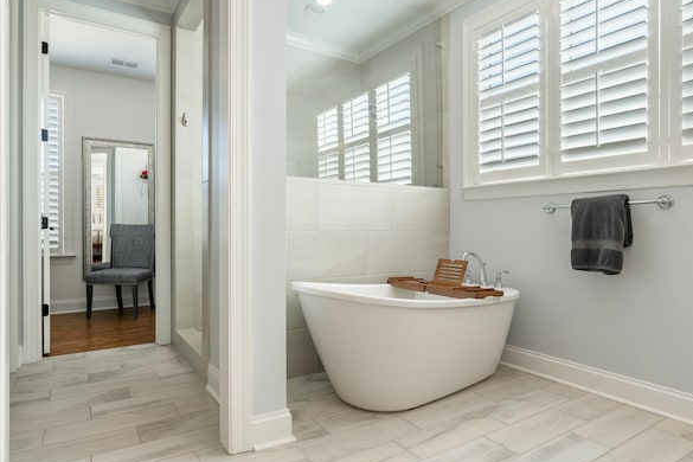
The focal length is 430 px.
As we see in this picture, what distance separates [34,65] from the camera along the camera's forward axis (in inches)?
112

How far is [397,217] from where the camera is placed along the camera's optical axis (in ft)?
9.54

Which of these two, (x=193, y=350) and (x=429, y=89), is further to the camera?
(x=429, y=89)

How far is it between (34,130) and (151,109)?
245cm

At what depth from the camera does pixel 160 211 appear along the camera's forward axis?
3.24 metres

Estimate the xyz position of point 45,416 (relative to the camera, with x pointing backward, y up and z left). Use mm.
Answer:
(-1992, -871, 1415)

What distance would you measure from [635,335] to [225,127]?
2.17 meters

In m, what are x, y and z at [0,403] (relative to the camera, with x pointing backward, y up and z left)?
(-1.22, -0.50, 1.00)

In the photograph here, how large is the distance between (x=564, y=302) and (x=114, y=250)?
14.3 ft

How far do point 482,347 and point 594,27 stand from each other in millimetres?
1797

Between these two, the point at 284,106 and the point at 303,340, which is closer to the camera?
the point at 284,106

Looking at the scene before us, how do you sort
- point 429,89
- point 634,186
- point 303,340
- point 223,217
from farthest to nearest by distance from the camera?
point 429,89, point 303,340, point 634,186, point 223,217

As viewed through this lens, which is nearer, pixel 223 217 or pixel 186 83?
pixel 223 217

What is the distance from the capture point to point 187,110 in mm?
3242

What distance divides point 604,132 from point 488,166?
0.75 m

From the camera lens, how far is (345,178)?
2.75 metres

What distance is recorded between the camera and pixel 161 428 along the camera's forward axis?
1860 millimetres

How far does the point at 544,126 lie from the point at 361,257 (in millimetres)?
1347

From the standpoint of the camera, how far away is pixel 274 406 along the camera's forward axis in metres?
1.73

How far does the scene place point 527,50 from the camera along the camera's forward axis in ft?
8.56

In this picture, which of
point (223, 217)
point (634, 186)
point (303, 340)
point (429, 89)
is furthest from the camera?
point (429, 89)

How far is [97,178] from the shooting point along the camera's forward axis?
4.81 m

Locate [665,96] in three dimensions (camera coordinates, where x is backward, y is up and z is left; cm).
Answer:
(-202, 63, -149)
